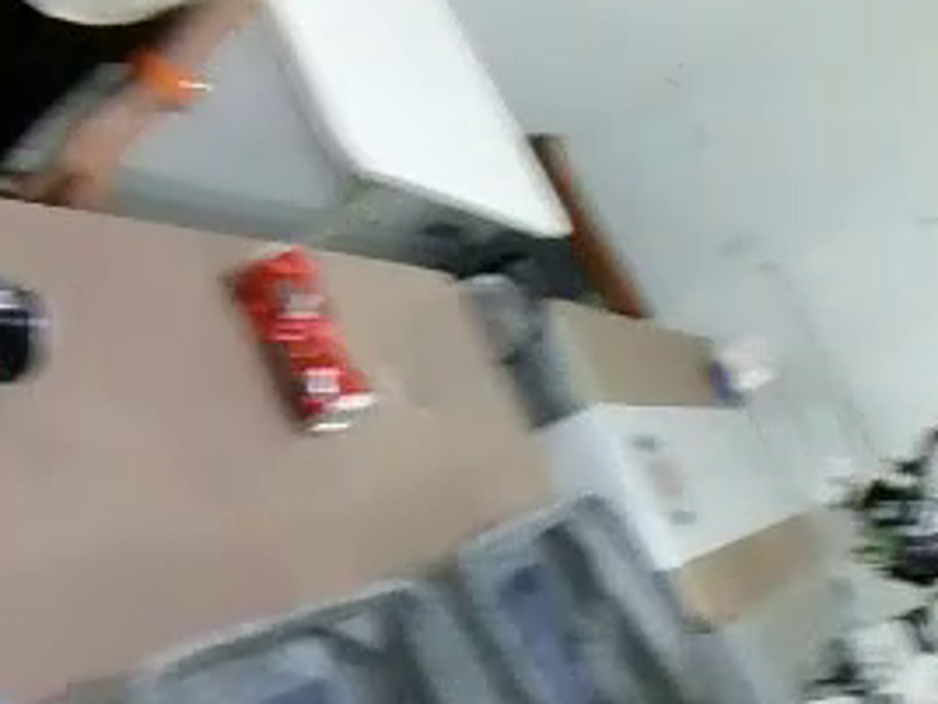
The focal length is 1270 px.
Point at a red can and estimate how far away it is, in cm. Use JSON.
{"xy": [278, 288], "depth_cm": 84.6}
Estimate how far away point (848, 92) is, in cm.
357.6
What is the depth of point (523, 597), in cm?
100.8
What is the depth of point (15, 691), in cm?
52.8
